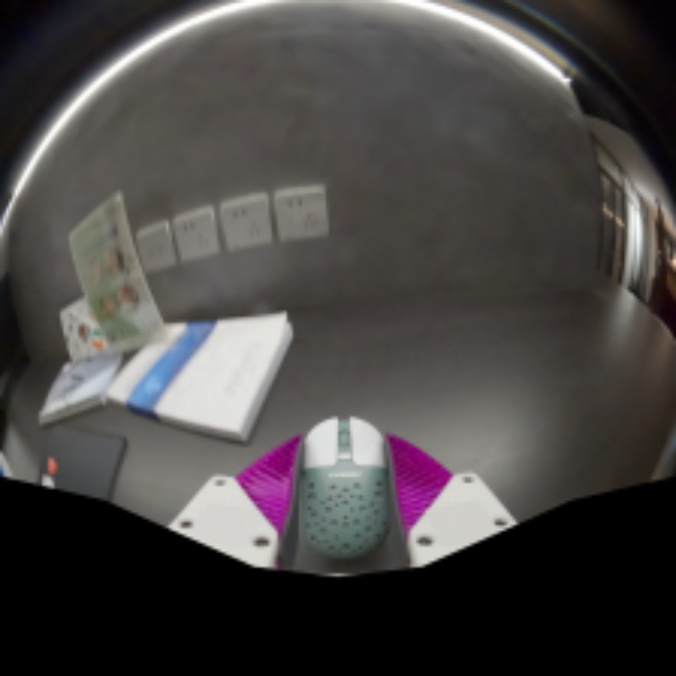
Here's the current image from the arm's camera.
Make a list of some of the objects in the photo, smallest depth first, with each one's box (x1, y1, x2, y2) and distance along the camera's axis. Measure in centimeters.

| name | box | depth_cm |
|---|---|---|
| white book | [109, 314, 293, 441] | 32.9 |
| white wall socket | [136, 220, 178, 272] | 40.9 |
| white wall socket | [172, 205, 220, 263] | 41.3 |
| white wall socket | [220, 193, 272, 250] | 41.8 |
| white wall socket | [275, 184, 329, 241] | 42.3 |

